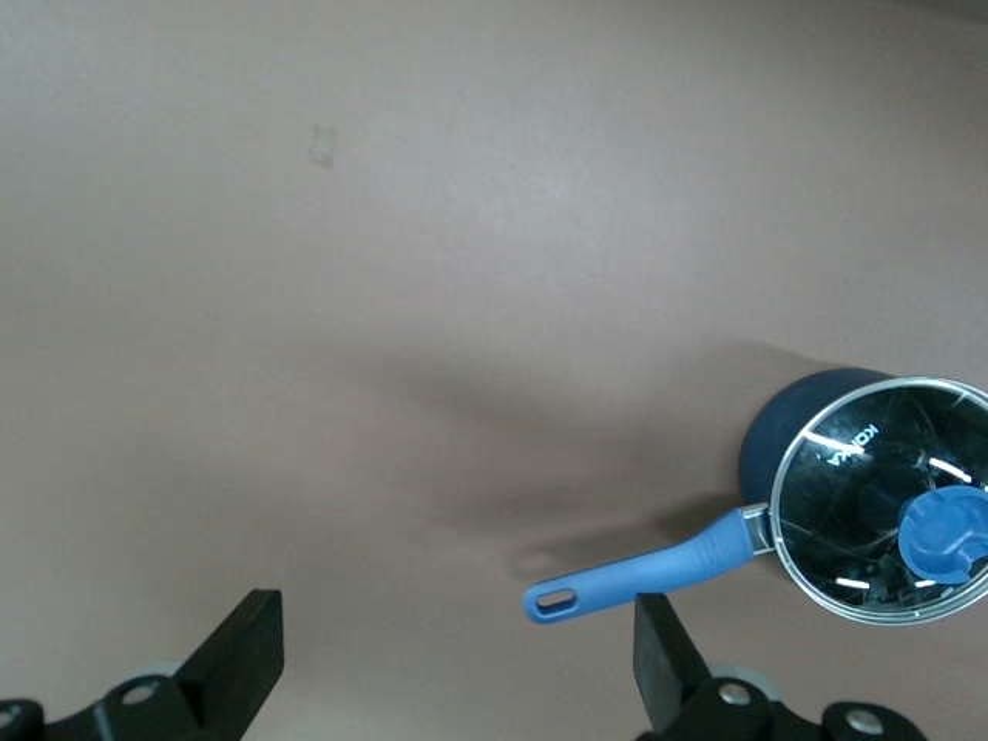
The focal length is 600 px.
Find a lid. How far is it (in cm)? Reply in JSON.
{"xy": [897, 440], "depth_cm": 37.5}
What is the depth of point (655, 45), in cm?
42.7
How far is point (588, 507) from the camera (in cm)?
48.7
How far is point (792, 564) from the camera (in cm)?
39.7
